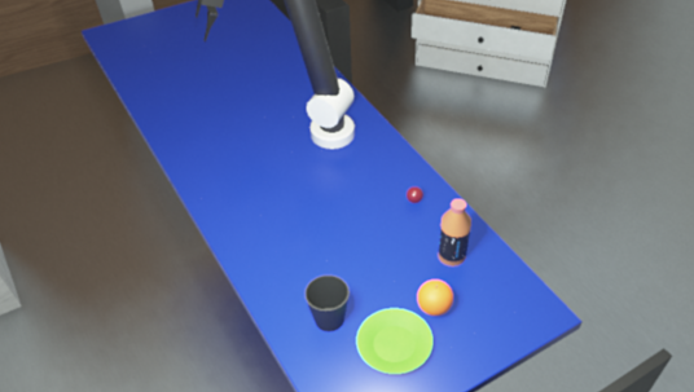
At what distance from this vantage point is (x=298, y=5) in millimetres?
1479

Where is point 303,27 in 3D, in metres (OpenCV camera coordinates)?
(-0.094, -0.373, 1.512)

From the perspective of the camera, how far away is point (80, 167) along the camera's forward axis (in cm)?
276.4

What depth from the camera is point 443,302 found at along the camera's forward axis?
4.243ft

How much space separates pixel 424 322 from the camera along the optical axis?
1.305 m

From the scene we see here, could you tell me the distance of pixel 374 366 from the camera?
124.0 cm

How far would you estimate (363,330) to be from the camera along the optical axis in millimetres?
1301

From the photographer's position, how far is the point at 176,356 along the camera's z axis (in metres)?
2.124

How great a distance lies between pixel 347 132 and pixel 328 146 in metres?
0.061

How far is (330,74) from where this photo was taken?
159.6cm

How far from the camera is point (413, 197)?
1.538 m

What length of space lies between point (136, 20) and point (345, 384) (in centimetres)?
144.3

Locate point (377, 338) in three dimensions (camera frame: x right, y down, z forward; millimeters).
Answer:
(61, 284, 1301)

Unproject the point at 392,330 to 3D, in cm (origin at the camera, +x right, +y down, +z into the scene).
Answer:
(9.3, 27.2, 131.2)
